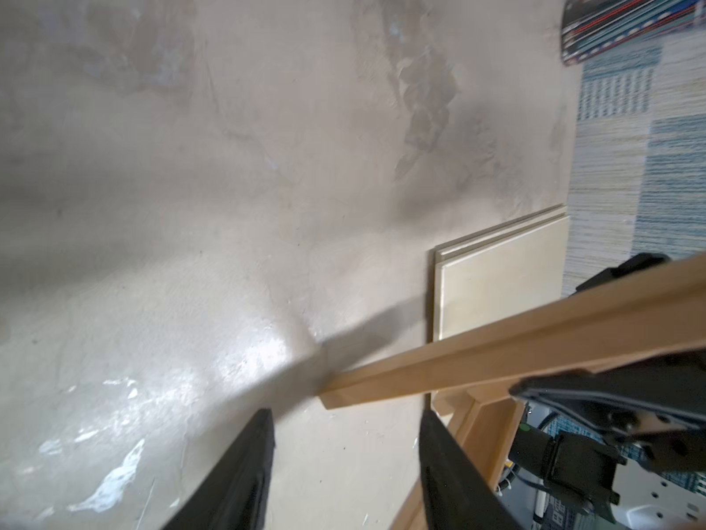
(1) Work out how far the spot at pixel (x=528, y=381) is from the camera's viewpoint.
(A) 166 millimetres
(B) 83 millimetres
Solution: (A) 166 millimetres
(2) What's the 3D distance the spot at pixel (x=325, y=171) to the spot at pixel (x=508, y=111)?
(A) 1288 millimetres
(B) 271 millimetres
(C) 591 millimetres
Solution: (B) 271 millimetres
(3) How far does the spot at pixel (x=325, y=171) lie from the point of view of this shot?
(A) 338 millimetres
(B) 183 millimetres
Solution: (B) 183 millimetres
(4) is the spot at pixel (x=508, y=111) nearer to camera compared to the spot at pixel (x=87, y=262)
(A) Yes
(B) No
Solution: (B) No
(5) How much distance separates the camera from the spot at pixel (x=88, y=157)?
(A) 77 millimetres
(B) 111 millimetres
(C) 53 millimetres
Solution: (B) 111 millimetres
(6) Estimate how far from the lens the spot at pixel (x=120, y=310) is.
(A) 205 millimetres
(B) 125 millimetres
(C) 552 millimetres
(D) 337 millimetres
Solution: (B) 125 millimetres
